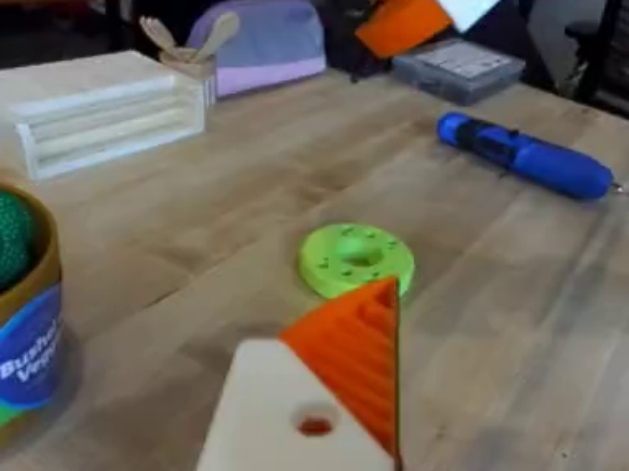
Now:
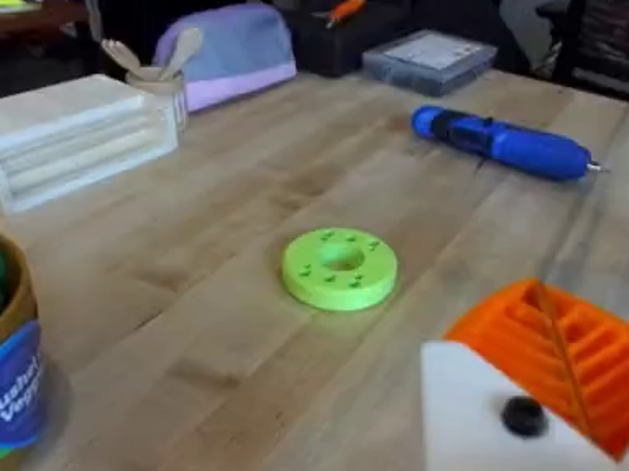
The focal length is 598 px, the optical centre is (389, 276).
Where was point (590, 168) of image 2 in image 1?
[611, 189]
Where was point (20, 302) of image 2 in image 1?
[47, 265]
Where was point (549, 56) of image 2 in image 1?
[573, 76]
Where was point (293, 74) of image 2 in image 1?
[322, 69]
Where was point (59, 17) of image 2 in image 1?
out of view
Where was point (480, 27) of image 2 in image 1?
[508, 40]
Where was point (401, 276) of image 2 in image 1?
[418, 277]
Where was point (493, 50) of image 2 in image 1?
[521, 64]
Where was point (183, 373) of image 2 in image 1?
[195, 352]
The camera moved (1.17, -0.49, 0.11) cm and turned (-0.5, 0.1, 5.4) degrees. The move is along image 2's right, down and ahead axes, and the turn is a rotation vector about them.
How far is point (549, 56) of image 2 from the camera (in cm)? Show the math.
Match in image 1: (573, 76)
Lens distortion: small
Corrected for the turn = (573, 76) rotated by (0.5, -0.1, -5.4) degrees = (552, 54)
Shift in x = 552 - 549 = 3 px, too small to triangulate
Depth by eye ≈ 191.0 cm
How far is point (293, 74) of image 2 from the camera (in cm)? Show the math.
Match in image 1: (322, 69)
Lens distortion: small
Corrected for the turn = (322, 69) rotated by (0.5, -0.1, -5.4) degrees = (301, 70)
Shift in x = 301 - 293 = 8 px, too small to triangulate
Depth by eye ≈ 82.8 cm
